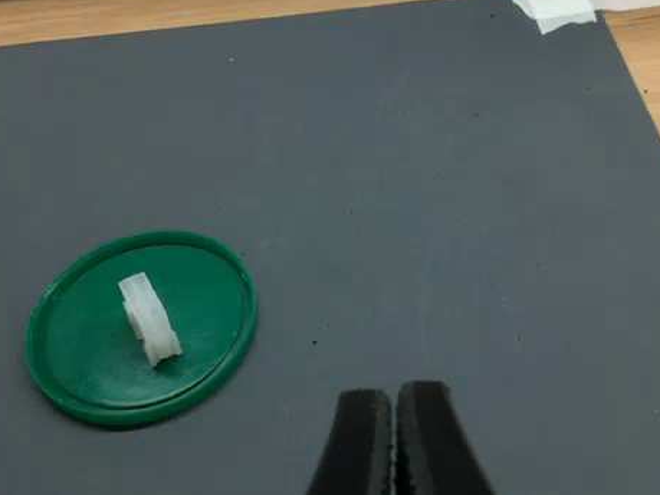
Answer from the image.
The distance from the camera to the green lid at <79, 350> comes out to 0.33m.
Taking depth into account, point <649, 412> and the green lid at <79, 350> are 0.20m apart.
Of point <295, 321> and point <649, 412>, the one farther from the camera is point <295, 321>.
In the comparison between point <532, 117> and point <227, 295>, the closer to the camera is point <227, 295>.
